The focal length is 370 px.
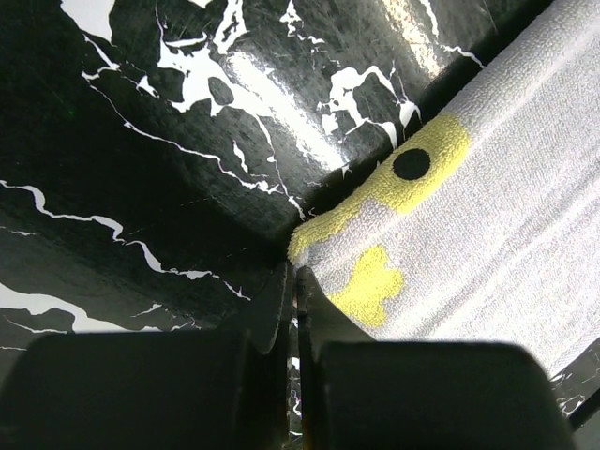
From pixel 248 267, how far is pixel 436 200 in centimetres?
8.5

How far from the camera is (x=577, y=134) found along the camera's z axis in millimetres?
174

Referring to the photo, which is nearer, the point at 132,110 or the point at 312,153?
the point at 132,110

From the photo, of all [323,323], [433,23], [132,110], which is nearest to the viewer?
[323,323]

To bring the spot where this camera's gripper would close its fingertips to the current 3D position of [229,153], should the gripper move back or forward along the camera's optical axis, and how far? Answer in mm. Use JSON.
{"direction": "back", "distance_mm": 21}

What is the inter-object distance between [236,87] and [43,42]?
0.176 ft

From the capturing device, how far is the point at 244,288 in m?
0.154

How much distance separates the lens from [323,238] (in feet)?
0.472

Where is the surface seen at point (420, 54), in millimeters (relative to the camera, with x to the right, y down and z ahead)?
(46, -66, 139)

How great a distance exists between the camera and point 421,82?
0.144 m

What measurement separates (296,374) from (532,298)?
14.7cm

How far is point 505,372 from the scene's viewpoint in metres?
0.032

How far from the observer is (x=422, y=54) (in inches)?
5.47

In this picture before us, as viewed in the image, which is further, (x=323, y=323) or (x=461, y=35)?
(x=461, y=35)

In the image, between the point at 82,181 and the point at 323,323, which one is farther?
the point at 82,181

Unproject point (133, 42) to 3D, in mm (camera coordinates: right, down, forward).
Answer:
(-49, -54, 105)

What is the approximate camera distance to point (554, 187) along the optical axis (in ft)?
0.602

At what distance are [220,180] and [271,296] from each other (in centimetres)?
5.0

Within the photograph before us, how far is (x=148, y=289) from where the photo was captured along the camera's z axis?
139 mm

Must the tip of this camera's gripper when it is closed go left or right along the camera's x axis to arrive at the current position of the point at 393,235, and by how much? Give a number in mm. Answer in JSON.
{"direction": "right", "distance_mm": 41}

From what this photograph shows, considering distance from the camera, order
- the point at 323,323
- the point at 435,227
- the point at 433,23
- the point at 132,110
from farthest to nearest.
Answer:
the point at 435,227, the point at 433,23, the point at 132,110, the point at 323,323

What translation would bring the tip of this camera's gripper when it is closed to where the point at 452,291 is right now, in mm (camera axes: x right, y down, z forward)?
(79, 13, 38)

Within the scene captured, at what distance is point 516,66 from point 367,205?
0.080 meters

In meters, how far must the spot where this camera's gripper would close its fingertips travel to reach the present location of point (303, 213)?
0.026

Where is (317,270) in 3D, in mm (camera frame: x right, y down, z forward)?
(6, 17, 149)

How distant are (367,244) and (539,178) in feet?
0.321

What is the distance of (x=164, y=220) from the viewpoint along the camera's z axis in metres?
0.130
